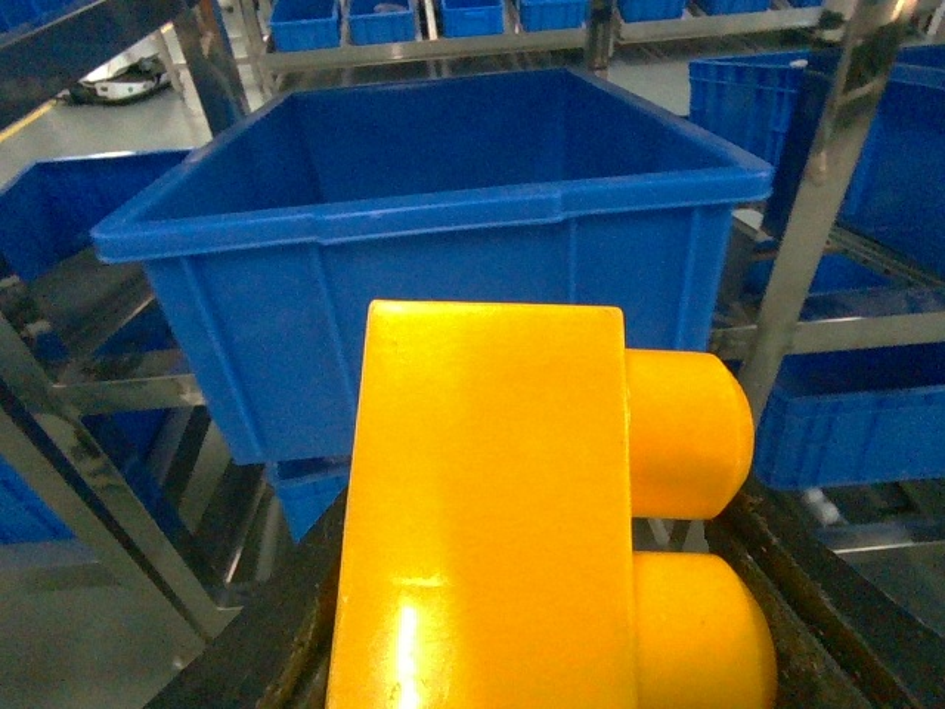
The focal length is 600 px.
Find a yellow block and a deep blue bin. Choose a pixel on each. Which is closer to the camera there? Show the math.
Yellow block: pixel (488, 501), depth ~ 7.0 cm
Deep blue bin: pixel (442, 253), depth ~ 30.1 cm
Depths: 7.0 < 30.1
Closer: yellow block
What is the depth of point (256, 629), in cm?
6.2
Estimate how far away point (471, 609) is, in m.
0.066
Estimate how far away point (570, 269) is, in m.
0.310
